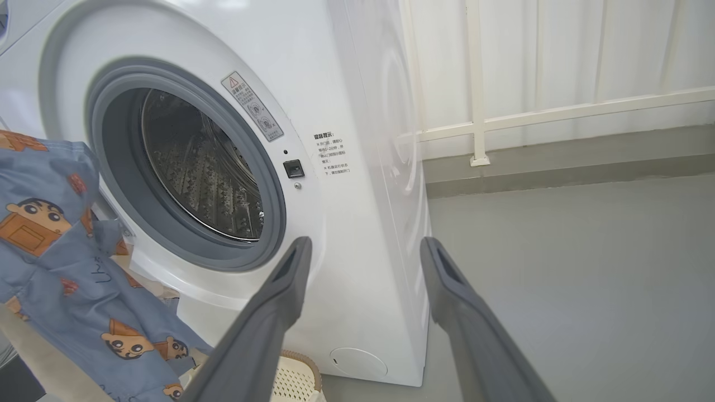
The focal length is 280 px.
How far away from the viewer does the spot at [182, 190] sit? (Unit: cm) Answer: ~60.4cm
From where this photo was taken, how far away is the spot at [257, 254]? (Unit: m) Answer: ~0.399m
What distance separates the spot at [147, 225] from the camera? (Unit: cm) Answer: ~44.5cm
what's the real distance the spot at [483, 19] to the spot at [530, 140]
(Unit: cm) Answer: ~46.4cm
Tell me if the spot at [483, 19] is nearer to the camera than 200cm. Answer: Yes
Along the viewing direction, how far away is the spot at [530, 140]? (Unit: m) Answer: ~1.018m
